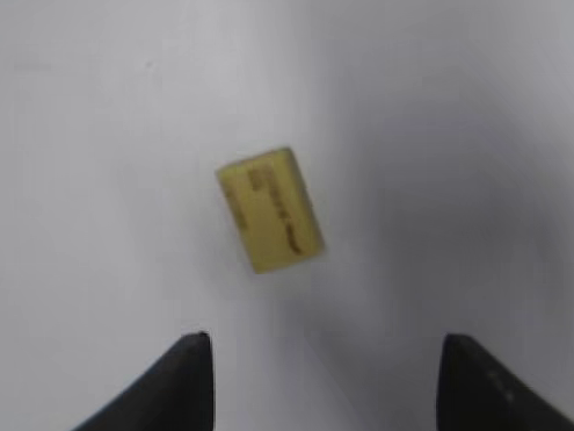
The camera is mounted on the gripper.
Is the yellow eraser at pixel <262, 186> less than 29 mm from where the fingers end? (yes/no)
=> no
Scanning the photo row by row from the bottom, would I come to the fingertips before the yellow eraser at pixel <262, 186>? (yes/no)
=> yes
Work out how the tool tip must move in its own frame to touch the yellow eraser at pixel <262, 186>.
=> left 16 mm, then up 24 mm, then forward 54 mm
